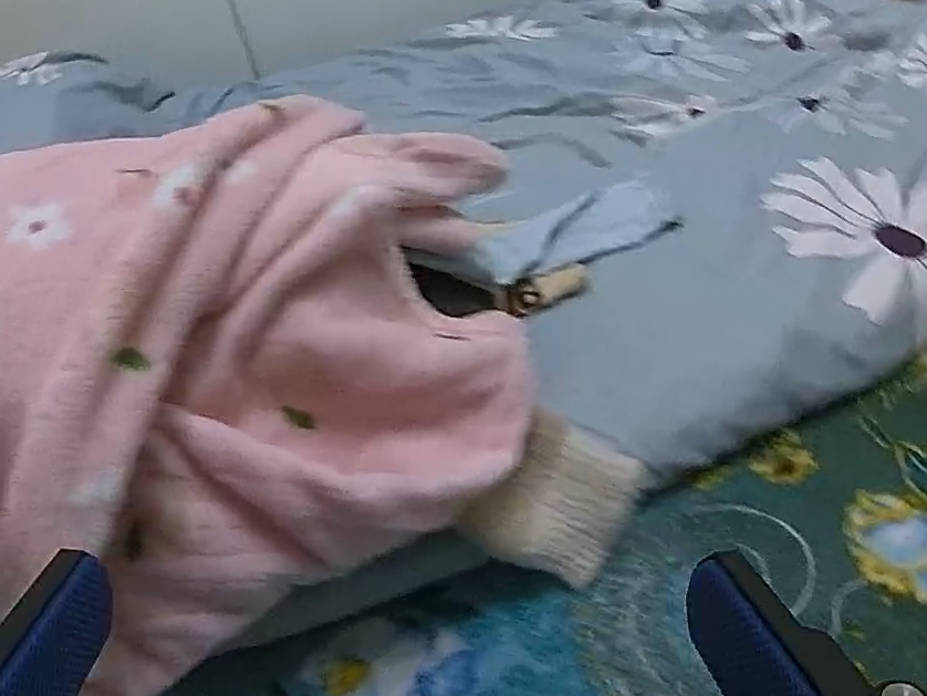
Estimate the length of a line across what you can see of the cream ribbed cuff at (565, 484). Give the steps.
Actual span ≈ 8.2 cm
Edges: (515, 565), (596, 436)
Span in the image = √((596 - 515)² + (565 - 436)²) = 152 px
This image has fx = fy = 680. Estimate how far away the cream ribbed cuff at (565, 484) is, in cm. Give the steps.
Depth = focal length × actual span / span in the image = 680 × 8.2 / 152 = 36.7 cm
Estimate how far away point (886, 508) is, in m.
0.311
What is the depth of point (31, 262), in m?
0.258
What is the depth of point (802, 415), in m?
0.374
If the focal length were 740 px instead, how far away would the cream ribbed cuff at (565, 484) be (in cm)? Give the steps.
Depth = focal length × actual span / span in the image = 740 × 8.2 / 152 = 39.9 cm
